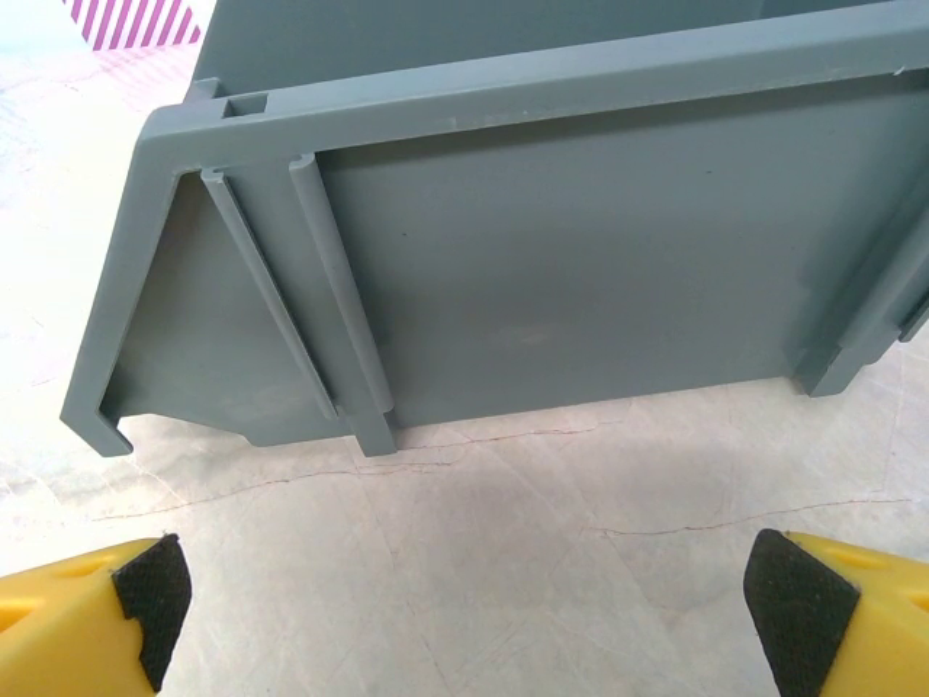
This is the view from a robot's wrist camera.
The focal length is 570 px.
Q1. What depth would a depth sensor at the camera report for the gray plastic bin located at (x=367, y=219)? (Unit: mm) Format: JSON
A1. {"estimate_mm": 113}

